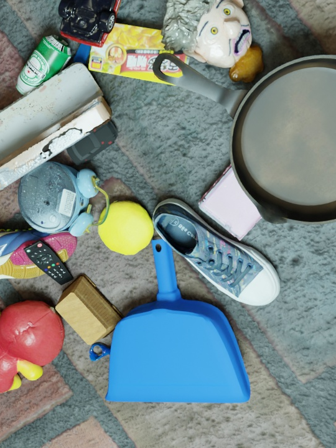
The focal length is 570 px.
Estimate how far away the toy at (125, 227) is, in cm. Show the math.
Edge pixels: (97, 227), (154, 227)
True span parallel to the image plane: about 9.3 cm
Span in the image = 154 - 97 = 57 px
Depth = focal length * true span / span in the image = 570 * 9.3 / 57 = 93.0 cm
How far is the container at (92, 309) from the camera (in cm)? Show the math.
Edge pixels: (66, 287), (108, 333)
True span parallel to the image plane: about 11.0 cm
Span in the image = sqrt((108 - 66)^2 + (333 - 287)^2) = 62 px
Depth = focal length * true span / span in the image = 570 * 11.0 / 62 = 101.1 cm
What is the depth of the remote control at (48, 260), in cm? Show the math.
Edge pixels: (31, 244), (68, 282)
True span parallel to the image plane: about 9.1 cm
Span in the image = sqrt((68 - 31)^2 + (282 - 244)^2) = 53 px
Depth = focal length * true span / span in the image = 570 * 9.1 / 53 = 97.9 cm
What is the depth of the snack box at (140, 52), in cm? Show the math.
Edge pixels: (88, 55), (181, 71)
True span parallel to the image plane: about 14.3 cm
Span in the image = sqrt((181 - 88)^2 + (71 - 55)^2) = 94 px
Depth = focal length * true span / span in the image = 570 * 14.3 / 94 = 86.7 cm
